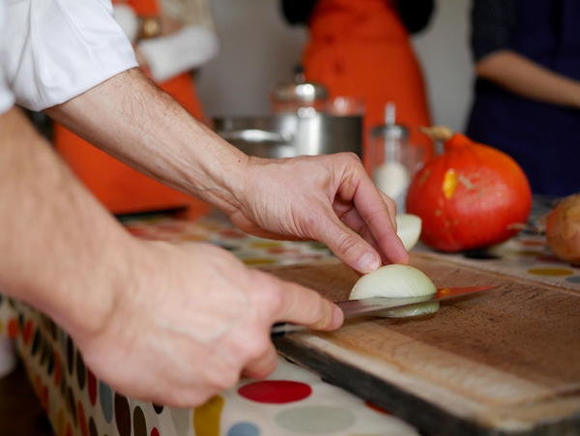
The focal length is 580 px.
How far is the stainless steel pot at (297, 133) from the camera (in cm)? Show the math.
Edges: (215, 131), (362, 129)
Real size: about 25.6 cm
Apparent size = sqrt((362 - 215)^2 + (131 - 129)^2) = 147 px
Distance from the camera = focal length * real size / apparent size = 580 * 25.6 / 147 = 101.0 cm
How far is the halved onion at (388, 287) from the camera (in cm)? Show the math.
Edges: (351, 291), (437, 291)
Real size: about 8.1 cm
Apparent size = 437 - 351 = 86 px
Distance from the camera = focal length * real size / apparent size = 580 * 8.1 / 86 = 54.6 cm
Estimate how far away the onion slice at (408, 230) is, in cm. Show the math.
Edges: (408, 214), (408, 251)
Real size: about 5.0 cm
Apparent size = 251 - 214 = 37 px
Distance from the camera = focal length * real size / apparent size = 580 * 5.0 / 37 = 78.4 cm
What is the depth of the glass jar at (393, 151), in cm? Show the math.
Edges: (393, 103), (397, 212)
Real size: about 23.4 cm
Apparent size = sqrt((397 - 393)^2 + (212 - 103)^2) = 109 px
Distance from the camera = focal length * real size / apparent size = 580 * 23.4 / 109 = 124.5 cm
